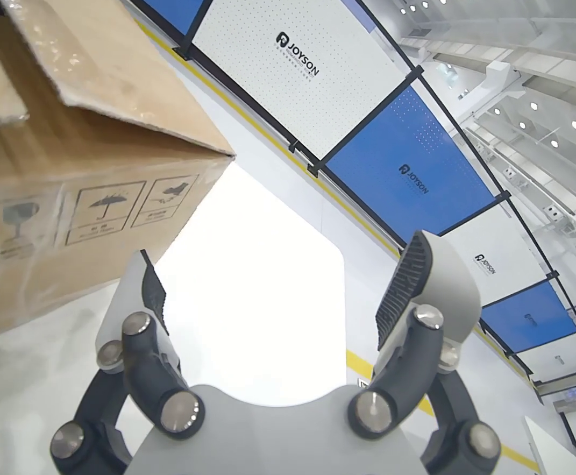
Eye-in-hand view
- which one closer to camera, the point at (363,258) or the point at (260,331)?
- the point at (260,331)
- hey which is further back, the point at (386,157) or the point at (253,45)
- the point at (386,157)
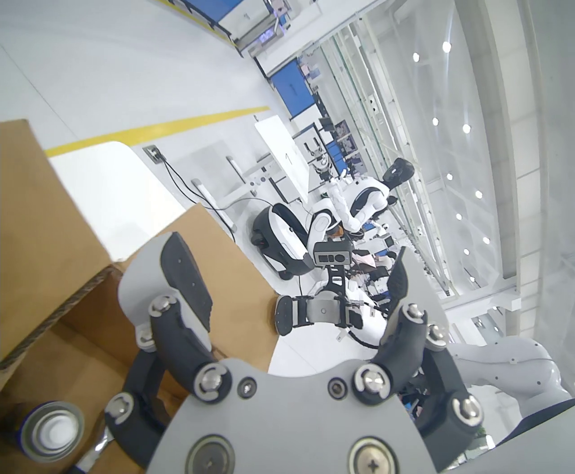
- which one closer to camera, the point at (346,75) or the point at (185,83)?
- the point at (185,83)
- hey which is further back, the point at (465,113) or the point at (70,187)
- the point at (465,113)
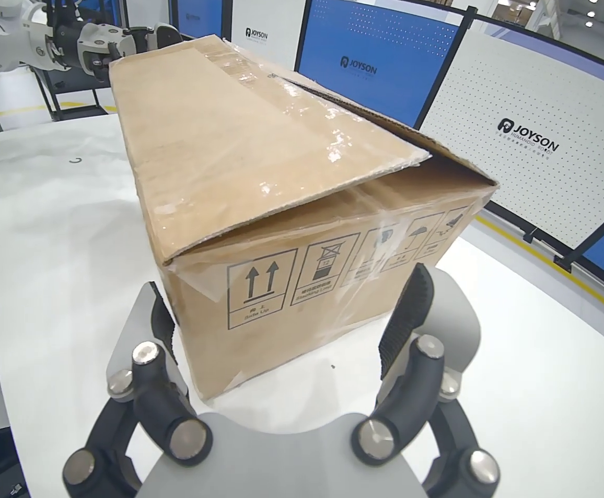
- which one closer to camera, the point at (53,59) or the point at (544,430)?
- the point at (544,430)
- hey which is further back, the point at (273,280) or the point at (67,9)
- the point at (67,9)
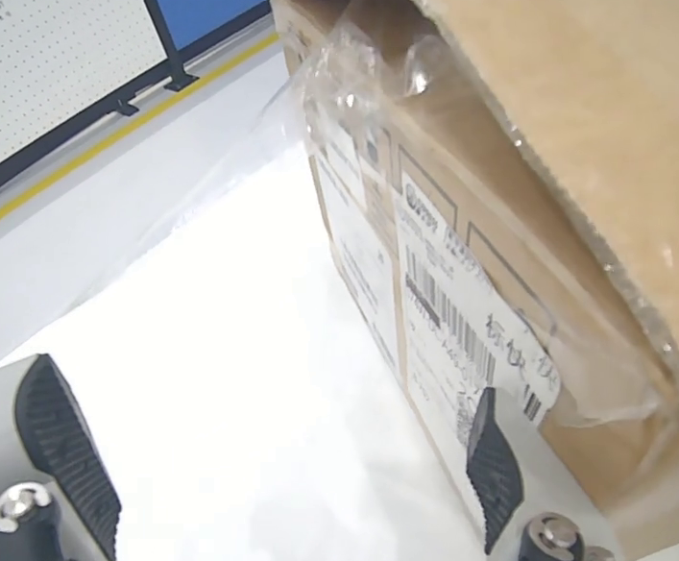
- which one closer to camera, the point at (162,474) or the point at (287,341)?
- the point at (162,474)
- hey which is further back, the point at (98,64) or the point at (377,424)
- the point at (98,64)
